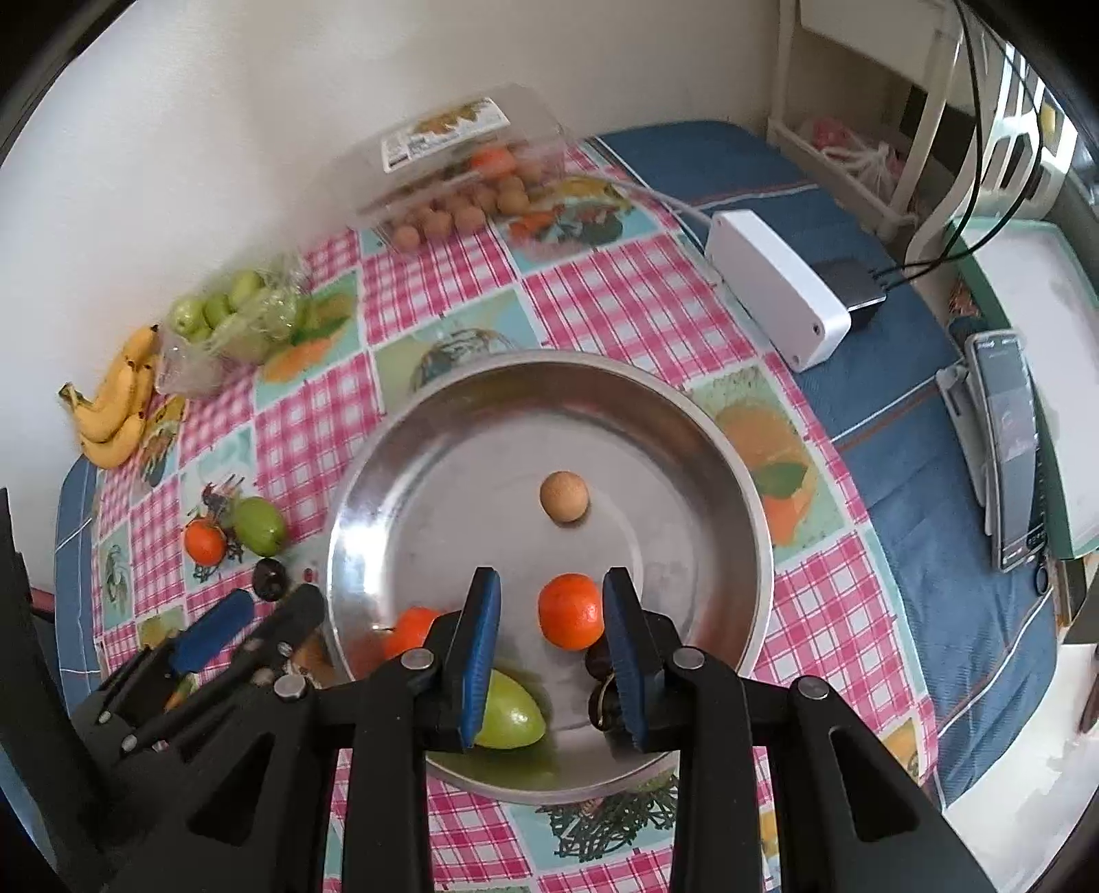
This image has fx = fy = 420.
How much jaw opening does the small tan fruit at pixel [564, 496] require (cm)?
About 2.8 centimetres.
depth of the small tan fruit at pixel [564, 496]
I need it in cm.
About 21.3 centimetres.
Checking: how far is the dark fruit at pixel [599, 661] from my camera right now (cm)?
About 18.6 centimetres.
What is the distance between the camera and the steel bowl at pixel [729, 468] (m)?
About 0.192 metres.
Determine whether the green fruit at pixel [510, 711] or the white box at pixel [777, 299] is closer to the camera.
The green fruit.
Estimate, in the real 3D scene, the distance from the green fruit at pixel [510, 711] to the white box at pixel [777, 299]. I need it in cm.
About 27.8 centimetres.
